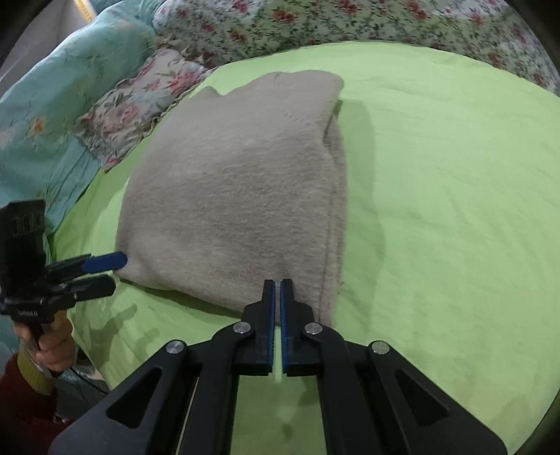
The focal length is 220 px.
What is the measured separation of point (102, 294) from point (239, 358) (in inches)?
5.77

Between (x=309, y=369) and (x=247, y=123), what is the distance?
0.563ft

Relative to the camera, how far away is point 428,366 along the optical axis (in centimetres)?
8.1

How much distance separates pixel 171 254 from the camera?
0.146 metres

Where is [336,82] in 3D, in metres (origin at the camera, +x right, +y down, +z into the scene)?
(0.063, -0.158, 0.185)

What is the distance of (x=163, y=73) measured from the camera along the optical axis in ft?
1.381

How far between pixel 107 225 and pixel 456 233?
45.0 centimetres

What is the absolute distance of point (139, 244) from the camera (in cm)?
16.6

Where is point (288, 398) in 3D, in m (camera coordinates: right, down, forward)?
(0.006, 0.097, 0.098)

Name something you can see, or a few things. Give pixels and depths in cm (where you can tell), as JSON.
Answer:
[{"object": "teal quilt", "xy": [42, 105]}, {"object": "folded beige knit garment", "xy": [238, 182], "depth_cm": 13.9}, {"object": "floral pillow", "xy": [133, 105], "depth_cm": 41.5}]

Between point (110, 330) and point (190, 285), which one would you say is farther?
point (110, 330)

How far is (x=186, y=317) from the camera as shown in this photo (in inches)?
5.90

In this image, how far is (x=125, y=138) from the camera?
44.1 cm

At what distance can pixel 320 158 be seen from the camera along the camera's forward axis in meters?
0.123

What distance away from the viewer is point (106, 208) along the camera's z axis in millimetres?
331

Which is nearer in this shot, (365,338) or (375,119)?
(365,338)

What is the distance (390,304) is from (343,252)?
0.045m
